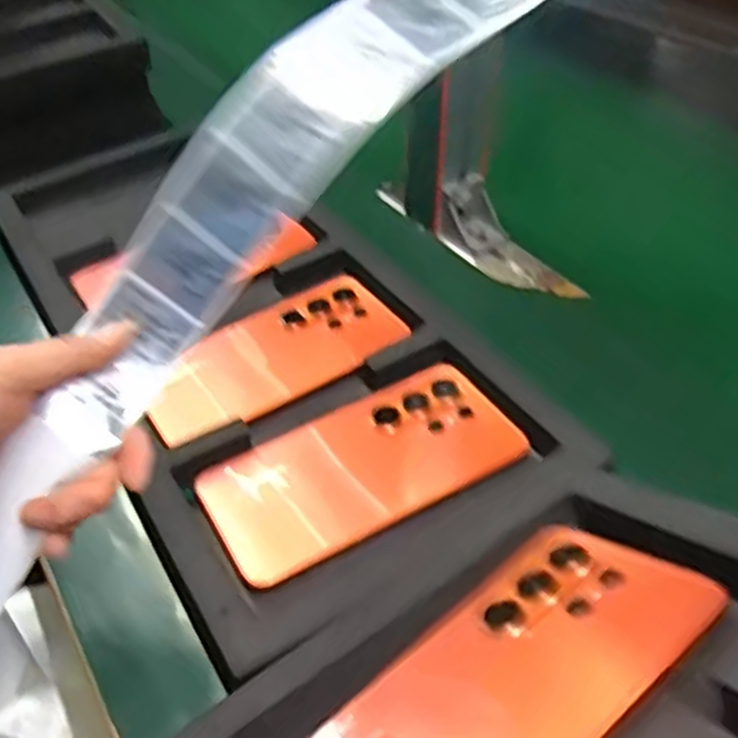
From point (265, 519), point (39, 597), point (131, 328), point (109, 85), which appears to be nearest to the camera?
point (131, 328)

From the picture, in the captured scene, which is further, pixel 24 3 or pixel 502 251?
pixel 24 3

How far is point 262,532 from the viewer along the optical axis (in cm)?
39.5

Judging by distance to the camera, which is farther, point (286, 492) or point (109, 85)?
point (109, 85)

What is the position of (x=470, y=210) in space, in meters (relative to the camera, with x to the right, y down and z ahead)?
(0.076, -0.122, 0.608)

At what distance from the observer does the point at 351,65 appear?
29.4cm

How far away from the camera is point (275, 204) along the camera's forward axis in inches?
11.45

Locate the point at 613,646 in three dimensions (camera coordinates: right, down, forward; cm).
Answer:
(8.6, 9.9, 29.1)

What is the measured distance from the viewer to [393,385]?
1.521 ft

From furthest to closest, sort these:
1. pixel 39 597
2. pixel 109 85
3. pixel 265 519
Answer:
pixel 109 85 > pixel 39 597 > pixel 265 519

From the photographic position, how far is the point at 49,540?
30.9 centimetres

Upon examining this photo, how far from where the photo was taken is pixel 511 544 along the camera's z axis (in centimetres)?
34.8

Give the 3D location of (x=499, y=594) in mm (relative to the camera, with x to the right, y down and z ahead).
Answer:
(52, 92, 326)

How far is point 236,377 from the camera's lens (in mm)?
474

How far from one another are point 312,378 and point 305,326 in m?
0.04

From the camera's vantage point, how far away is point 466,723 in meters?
0.28

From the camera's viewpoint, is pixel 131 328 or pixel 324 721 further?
pixel 131 328

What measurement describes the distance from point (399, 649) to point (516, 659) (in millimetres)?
46

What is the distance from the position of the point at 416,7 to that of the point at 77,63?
49.1 cm

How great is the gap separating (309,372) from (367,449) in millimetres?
76

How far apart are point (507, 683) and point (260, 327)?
0.921 feet

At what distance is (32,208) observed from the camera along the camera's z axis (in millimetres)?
645

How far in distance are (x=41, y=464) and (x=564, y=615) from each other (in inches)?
8.59
